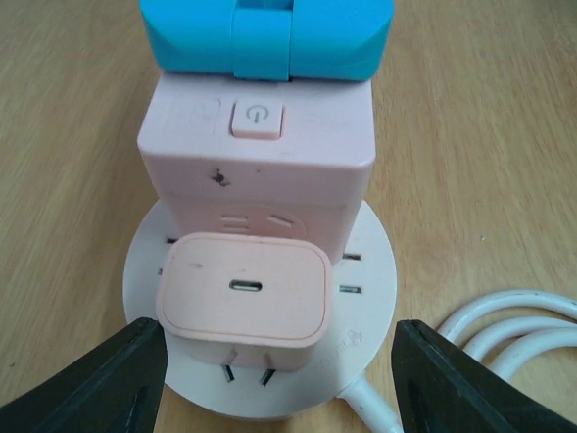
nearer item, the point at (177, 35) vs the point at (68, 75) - The point at (177, 35).
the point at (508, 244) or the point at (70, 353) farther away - The point at (508, 244).
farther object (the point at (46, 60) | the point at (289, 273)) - The point at (46, 60).
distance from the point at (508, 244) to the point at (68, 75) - 26cm.
